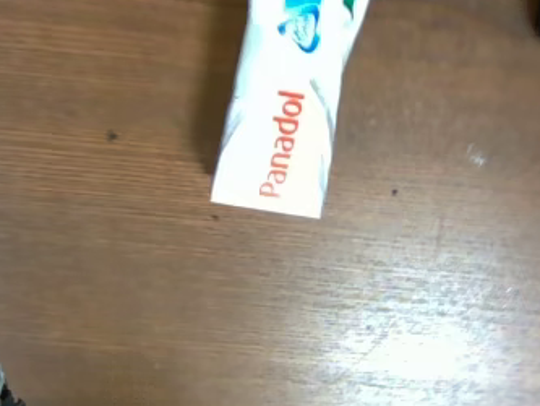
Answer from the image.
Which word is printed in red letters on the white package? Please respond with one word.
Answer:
Panadol
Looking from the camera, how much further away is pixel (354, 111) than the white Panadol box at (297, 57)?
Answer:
Along the viewing axis, pixel (354, 111) lies beyond the white Panadol box at (297, 57) by 0.043 m.
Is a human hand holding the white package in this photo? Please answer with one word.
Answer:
No
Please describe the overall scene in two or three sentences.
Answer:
A white package with red "Panadol" lettering and a blue design lies on a brown, wood-grained surface, extending past the top edge of the view. A bright patch of reflected light appears on the surface at the lower right, and a few small dark specks are scattered around. Small parts of dark objects are visible at the upper right and lower left edges.
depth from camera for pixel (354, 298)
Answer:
Pixel (354, 298) lies at roughly 0.280 m from the camera.
